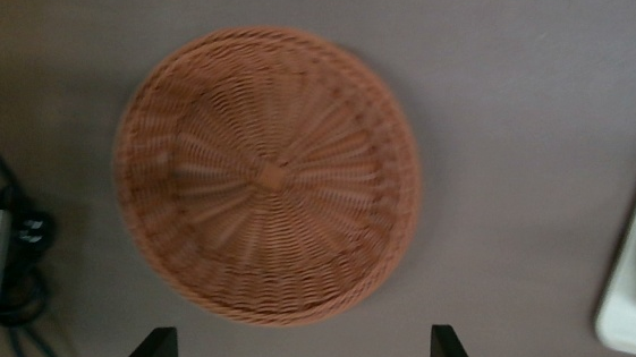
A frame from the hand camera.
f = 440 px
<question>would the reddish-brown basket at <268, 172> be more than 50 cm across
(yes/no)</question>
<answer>no</answer>
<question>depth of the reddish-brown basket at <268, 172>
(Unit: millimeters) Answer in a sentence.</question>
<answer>In camera coordinates, the reddish-brown basket at <268, 172> has a depth of 459 mm.</answer>
